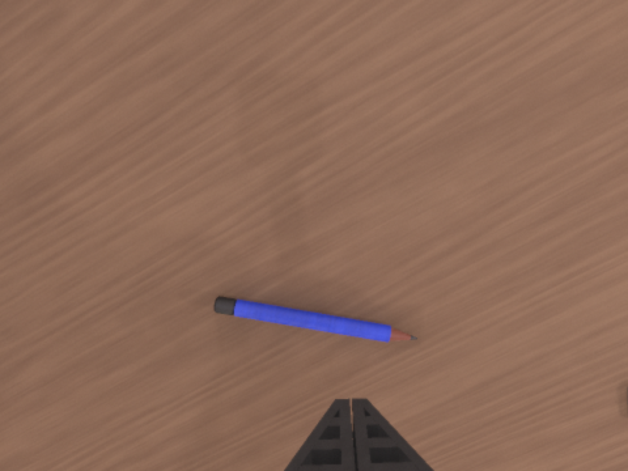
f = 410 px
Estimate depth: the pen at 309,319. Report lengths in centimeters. 20.1 centimeters
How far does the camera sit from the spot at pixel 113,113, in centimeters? 18.6 centimeters
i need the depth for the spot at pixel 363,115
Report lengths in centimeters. 18.0 centimeters
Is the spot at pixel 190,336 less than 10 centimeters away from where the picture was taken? No
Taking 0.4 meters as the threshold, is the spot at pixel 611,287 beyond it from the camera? No
